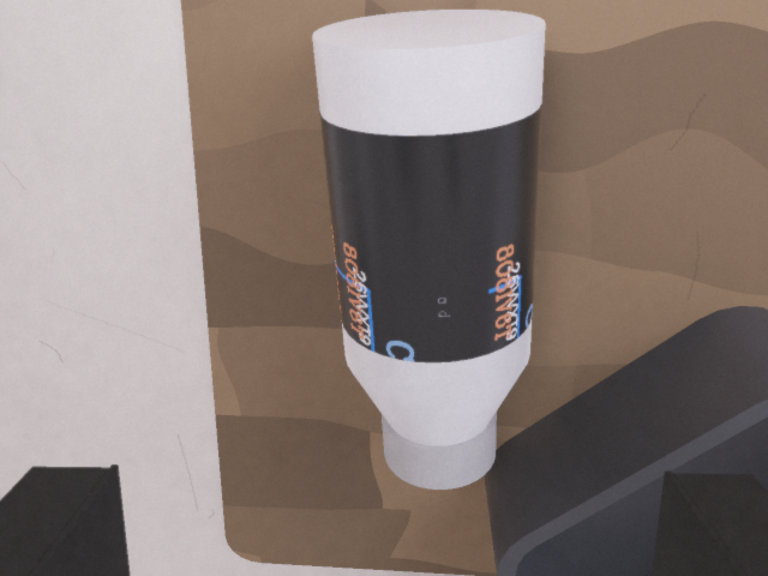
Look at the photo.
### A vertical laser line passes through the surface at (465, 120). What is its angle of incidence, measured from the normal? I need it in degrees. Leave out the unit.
13

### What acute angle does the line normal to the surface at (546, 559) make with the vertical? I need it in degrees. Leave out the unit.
90

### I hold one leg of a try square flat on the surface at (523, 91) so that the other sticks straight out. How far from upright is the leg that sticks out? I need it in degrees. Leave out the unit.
50

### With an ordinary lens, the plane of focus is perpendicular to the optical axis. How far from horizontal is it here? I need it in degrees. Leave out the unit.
29

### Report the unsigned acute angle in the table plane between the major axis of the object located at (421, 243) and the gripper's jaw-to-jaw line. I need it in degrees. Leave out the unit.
86

